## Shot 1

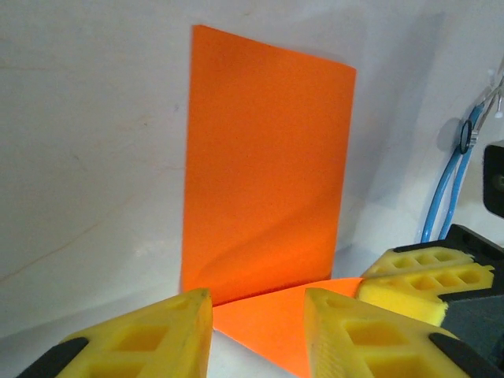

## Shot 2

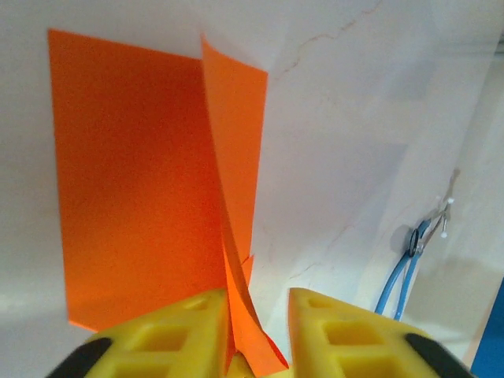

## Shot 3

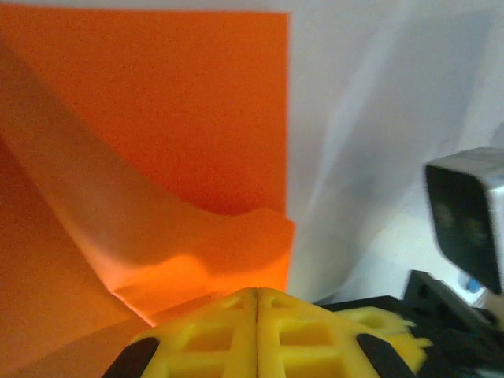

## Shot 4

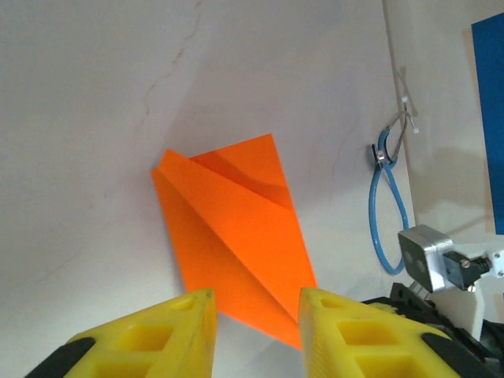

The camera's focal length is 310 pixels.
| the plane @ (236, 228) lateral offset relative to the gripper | 0.5 inches left |
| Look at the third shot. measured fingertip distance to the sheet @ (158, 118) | 2.4 inches |
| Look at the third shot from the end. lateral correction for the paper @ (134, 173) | left |
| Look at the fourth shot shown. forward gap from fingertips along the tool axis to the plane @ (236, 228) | 4.5 inches |
